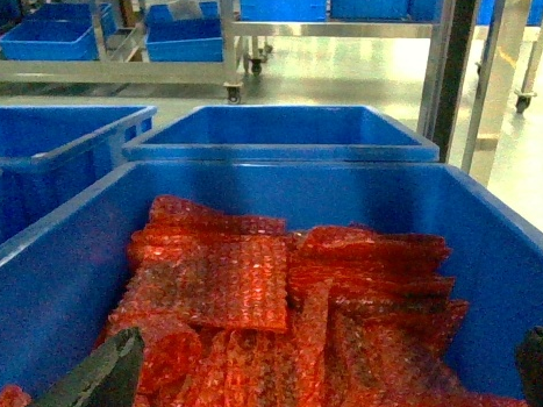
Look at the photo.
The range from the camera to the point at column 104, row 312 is 0.382m.
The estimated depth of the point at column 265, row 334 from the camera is 0.346m.
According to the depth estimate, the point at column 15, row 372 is 0.266m from the camera.
